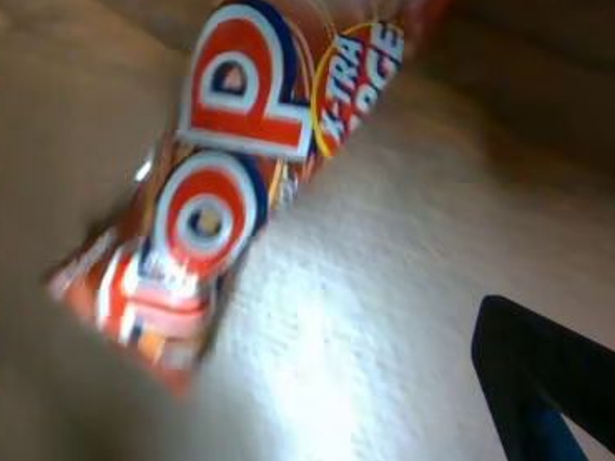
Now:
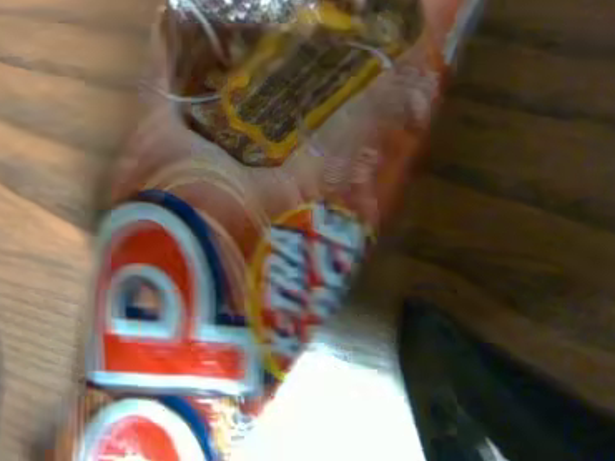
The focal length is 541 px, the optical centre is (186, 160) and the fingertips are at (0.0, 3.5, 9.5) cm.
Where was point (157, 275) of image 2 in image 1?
[244, 61]
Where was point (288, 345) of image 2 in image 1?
[334, 127]
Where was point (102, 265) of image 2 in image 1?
[200, 53]
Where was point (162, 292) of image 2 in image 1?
[246, 74]
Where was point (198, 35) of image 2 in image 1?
out of view
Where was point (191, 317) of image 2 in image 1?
[266, 95]
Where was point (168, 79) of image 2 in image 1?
out of view
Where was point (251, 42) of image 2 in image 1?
out of view
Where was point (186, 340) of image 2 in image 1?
[259, 112]
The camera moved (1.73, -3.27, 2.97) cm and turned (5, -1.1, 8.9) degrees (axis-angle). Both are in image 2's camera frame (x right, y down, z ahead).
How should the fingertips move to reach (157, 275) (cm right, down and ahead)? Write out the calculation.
Same point in image 1: (244, 61)
Lens distortion: small
Without the rotation = (244, 61) rotated by (-5, 1.1, -8.9) degrees = (241, 100)
Disparity in y = 100 - 275 = -175 px
Pixels from centre = 100 - 160 = -60 px
Depth = (focal length · move down - pixels from centre · move ahead) / disparity = (541 · (-3.27) - (-60) · 2.97) / (-175) = (-1769.07 - (-178.2)) / (-175) = -1590.87 / (-175) = 9.1 cm
Right of the camera = (x - centre x) · depth / focal length = (157 - 186) · 9.1 / 541 = -0.5 cm
Down from the camera = (y - centre y) · depth / focal length = (275 - 160) · 9.1 / 541 = 1.9 cm
Offset = (right, down, depth) - fingertips = (-0.5, 1.9, 9.1) - (0.0, 3.5, 9.5) = (-0.5, -1.6, -0.4) cm
Between the fingers? maybe
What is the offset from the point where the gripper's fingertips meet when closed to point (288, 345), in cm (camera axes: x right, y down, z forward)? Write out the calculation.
Same point in image 1: (334, 127)
Lens distortion: small
Without the rotation = (334, 127) rotated by (-5, 1.1, -8.9) degrees = (341, 151)
Disparity in y = 151 - 345 = -194 px
Pixels from centre = 151 - 160 = -9 px
Depth = (focal length · move down - pixels from centre · move ahead) / disparity = (541 · (-3.27) - (-9) · 2.97) / (-194) = (-1769.07 - (-26.73)) / (-194) = -1742.34 / (-194) = 9.0 cm
Right of the camera = (x - centre x) · depth / focal length = (288 - 186) · 9.0 / 541 = 1.7 cm
Down from the camera = (y - centre y) · depth / focal length = (345 - 160) · 9.0 / 541 = 3.1 cm
Offset = (right, down, depth) - fingertips = (1.7, 3.1, 9.0) - (0.0, 3.5, 9.5) = (1.7, -0.4, -0.5) cm
Between the fingers? yes
